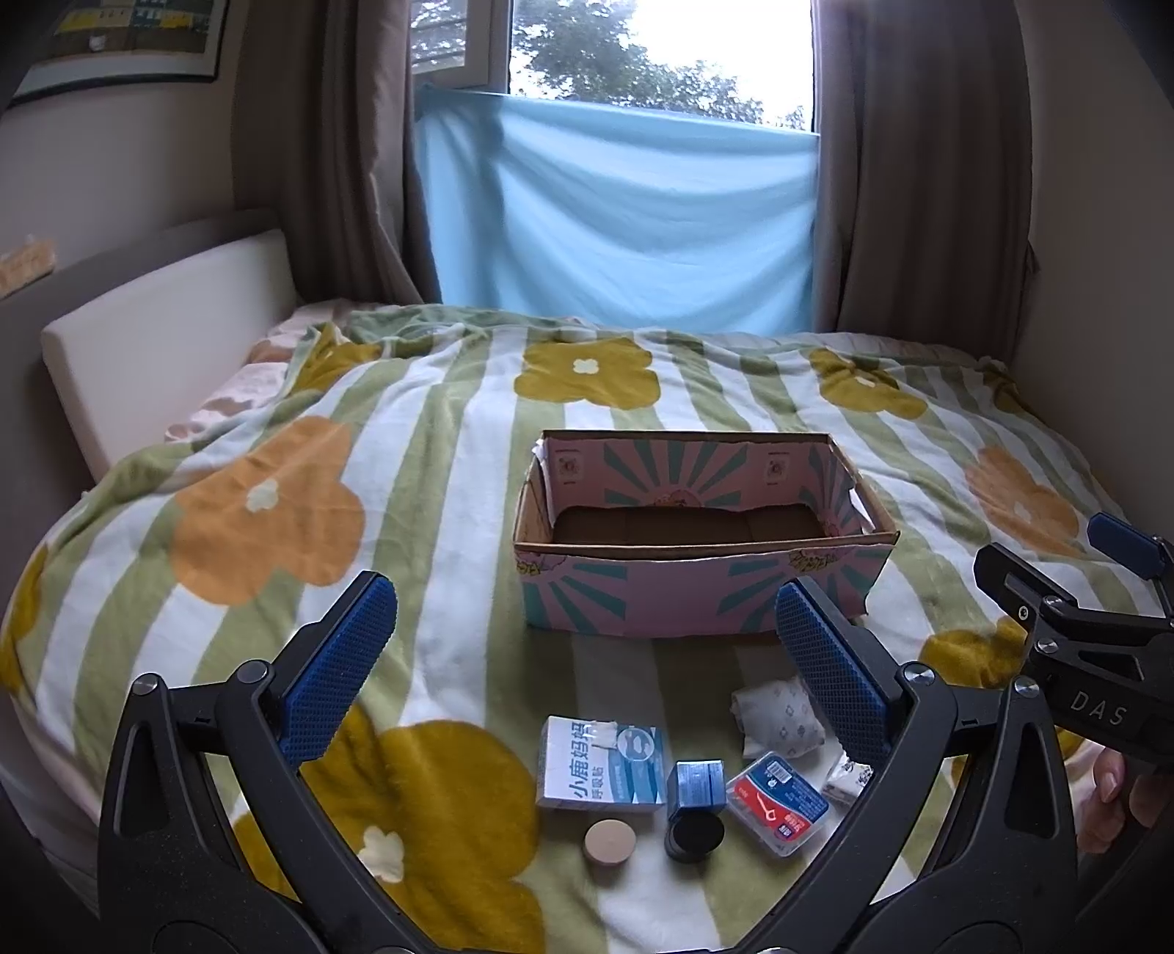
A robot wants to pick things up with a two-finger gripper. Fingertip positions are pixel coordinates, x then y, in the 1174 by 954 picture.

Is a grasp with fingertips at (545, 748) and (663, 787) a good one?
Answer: No

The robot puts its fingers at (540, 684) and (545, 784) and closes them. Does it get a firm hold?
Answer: No

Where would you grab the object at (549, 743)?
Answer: [[597, 718], [598, 822]]

